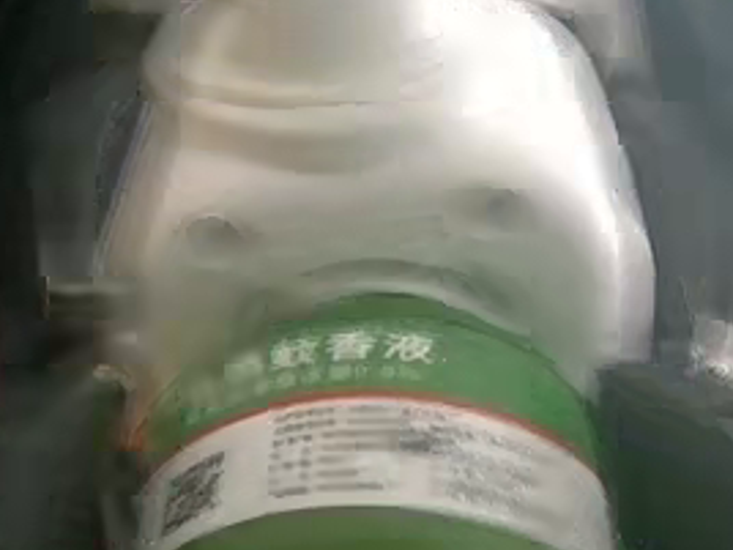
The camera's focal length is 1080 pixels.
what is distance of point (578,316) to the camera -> 10.1 cm.
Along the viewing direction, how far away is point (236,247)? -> 9.6 cm.
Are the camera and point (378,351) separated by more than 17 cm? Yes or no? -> No.
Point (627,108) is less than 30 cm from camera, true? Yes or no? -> Yes.
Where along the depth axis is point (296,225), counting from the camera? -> 9.6 cm.
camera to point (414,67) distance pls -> 9.8 cm.
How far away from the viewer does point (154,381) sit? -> 10.0 cm.
